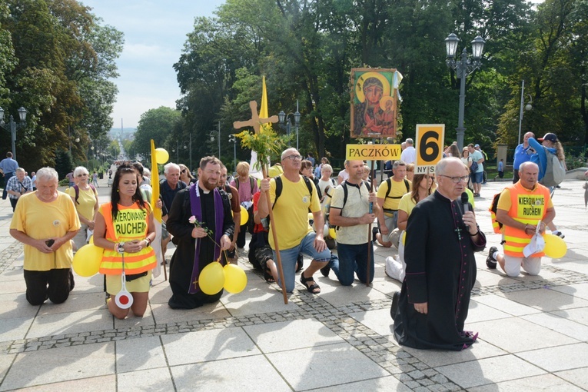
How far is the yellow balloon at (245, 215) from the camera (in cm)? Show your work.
Edge pixels: (242, 205), (242, 225)
Physical span ~ 31.5 cm
Span in the image = 225 - 205 = 20 px
Focal length ~ 500 px
Depth = focal length * physical span / span in the image = 500 * 31.5 / 20 = 787.5 cm
